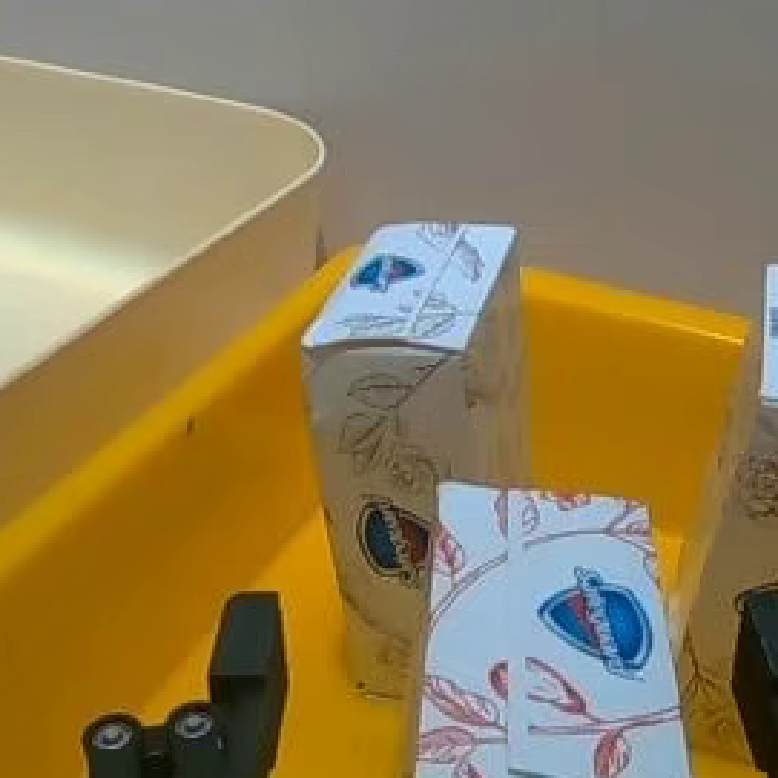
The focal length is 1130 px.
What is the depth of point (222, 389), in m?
0.268
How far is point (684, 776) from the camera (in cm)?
13.9
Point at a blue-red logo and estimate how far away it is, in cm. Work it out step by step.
Location: (601, 618)
Endpoints: (560, 592), (650, 649)
Span in the image = √((650 - 560)² + (649 - 592)²) = 107 px
Actual span ≈ 1.5 cm
Distance from the camera = focal length × actual span / span in the image = 1130 × 1.5 / 107 = 15.8 cm
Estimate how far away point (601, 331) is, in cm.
31.2
